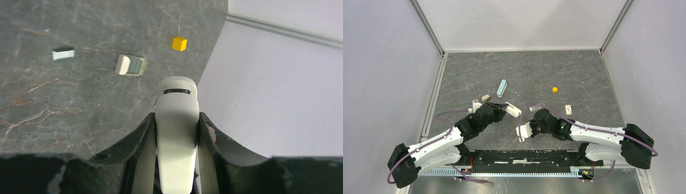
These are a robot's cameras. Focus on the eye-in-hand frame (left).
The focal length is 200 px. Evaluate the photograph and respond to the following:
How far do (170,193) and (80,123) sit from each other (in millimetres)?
188

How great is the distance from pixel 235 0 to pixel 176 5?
48.3 cm

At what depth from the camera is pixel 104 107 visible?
331mm

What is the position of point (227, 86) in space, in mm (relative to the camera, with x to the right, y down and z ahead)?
(230, -46, 815)

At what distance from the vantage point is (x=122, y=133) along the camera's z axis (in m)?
0.412

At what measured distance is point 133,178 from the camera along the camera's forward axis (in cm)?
7.2

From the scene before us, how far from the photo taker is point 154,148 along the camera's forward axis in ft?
0.412

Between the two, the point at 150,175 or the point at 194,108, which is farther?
the point at 194,108

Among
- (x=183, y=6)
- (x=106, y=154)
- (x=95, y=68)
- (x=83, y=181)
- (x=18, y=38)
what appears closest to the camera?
(x=83, y=181)

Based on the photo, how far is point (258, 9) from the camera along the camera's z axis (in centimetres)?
76.7

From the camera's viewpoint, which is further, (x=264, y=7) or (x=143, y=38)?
(x=264, y=7)

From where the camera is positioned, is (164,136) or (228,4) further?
(228,4)

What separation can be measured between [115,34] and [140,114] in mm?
213

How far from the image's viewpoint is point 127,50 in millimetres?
328

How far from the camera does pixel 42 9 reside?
192 mm

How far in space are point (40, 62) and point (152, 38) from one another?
214 millimetres

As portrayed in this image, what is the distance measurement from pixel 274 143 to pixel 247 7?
549 mm

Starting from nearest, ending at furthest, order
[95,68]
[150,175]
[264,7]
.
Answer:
[150,175] < [95,68] < [264,7]

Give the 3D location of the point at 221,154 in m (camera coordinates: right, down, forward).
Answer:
(0.019, 0.022, 0.076)

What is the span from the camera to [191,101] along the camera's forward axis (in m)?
0.136

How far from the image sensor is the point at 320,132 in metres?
0.686

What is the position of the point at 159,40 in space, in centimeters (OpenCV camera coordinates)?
(-2.5, -11.6, 40.7)

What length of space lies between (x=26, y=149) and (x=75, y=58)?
11.9cm
